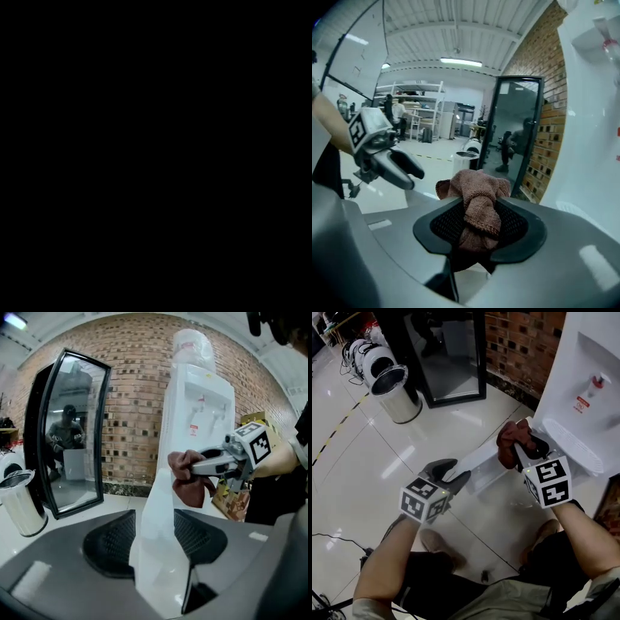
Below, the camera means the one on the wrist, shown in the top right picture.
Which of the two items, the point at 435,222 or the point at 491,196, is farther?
the point at 491,196

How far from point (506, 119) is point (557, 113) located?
0.381m

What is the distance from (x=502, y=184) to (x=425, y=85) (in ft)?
11.842

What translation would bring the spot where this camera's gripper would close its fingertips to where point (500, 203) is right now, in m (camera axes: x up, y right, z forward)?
(0.001, 0.023, -0.030)

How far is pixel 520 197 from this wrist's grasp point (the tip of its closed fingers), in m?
0.832

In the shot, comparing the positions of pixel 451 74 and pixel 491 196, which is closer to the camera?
pixel 491 196

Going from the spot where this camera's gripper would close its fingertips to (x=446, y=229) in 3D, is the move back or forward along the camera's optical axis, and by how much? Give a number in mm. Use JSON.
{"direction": "back", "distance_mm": 40}

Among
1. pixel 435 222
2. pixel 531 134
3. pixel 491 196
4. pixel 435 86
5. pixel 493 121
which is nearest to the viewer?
pixel 435 222

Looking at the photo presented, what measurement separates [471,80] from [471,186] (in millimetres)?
4146

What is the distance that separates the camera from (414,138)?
2943 millimetres

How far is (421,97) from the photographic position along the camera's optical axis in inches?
105.06

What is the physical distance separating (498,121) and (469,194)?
0.675 meters

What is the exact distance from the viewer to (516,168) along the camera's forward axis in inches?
23.09

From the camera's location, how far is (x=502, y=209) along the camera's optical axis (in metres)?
0.074

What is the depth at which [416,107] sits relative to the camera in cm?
264.6

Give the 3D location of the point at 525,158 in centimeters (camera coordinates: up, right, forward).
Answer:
(-3.6, 39.0, 52.1)

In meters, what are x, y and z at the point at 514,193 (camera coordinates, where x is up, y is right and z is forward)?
(-0.290, 0.341, 0.567)

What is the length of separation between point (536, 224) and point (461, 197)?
0.246 feet

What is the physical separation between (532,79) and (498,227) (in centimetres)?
82.4

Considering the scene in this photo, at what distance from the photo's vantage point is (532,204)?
0.065 m

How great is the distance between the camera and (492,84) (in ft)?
9.724

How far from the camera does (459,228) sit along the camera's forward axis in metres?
0.083

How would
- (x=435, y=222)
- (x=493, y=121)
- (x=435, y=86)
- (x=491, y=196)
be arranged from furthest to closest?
1. (x=435, y=86)
2. (x=493, y=121)
3. (x=491, y=196)
4. (x=435, y=222)

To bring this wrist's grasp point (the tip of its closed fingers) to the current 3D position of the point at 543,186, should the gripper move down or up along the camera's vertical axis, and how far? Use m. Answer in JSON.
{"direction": "down", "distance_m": 0.186}

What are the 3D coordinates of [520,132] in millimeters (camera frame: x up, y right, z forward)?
(150, 376, 551)

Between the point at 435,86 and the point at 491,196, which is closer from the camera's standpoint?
the point at 491,196

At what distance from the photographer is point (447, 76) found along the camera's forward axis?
9.585ft
